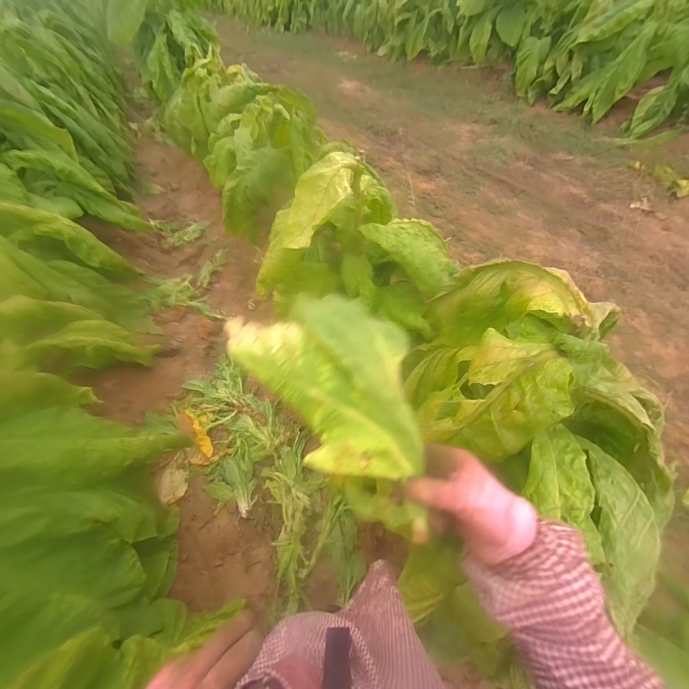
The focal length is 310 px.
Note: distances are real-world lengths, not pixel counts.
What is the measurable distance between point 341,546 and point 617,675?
3.383ft

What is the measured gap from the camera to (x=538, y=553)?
25.2 centimetres

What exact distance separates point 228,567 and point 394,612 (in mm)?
850

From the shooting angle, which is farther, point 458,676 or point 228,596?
point 228,596

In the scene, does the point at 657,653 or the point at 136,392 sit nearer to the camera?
the point at 657,653

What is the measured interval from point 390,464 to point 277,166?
1375 mm

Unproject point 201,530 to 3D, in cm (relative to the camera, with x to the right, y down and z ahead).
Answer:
(-54.7, 71.1, 117.0)

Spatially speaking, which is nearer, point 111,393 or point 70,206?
point 111,393

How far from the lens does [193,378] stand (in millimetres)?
1598

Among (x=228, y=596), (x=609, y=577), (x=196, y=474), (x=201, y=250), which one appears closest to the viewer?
(x=609, y=577)

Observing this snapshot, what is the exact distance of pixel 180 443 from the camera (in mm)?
997

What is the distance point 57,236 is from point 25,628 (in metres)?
1.583

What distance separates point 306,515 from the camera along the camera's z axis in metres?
1.173

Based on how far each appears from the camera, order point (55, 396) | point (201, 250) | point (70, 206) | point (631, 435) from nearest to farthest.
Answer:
point (631, 435) → point (55, 396) → point (70, 206) → point (201, 250)

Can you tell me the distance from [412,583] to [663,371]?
1.601m

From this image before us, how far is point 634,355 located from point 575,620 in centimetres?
181.9

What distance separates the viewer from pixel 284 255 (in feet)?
2.895

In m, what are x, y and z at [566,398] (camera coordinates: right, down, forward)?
(0.318, 0.077, 0.439)

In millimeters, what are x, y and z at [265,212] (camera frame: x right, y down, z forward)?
(-379, -628, 1463)

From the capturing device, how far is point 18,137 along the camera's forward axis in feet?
6.009

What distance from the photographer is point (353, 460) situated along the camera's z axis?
1.070ft

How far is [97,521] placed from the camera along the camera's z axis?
756 millimetres

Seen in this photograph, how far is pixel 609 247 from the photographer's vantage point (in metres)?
2.039
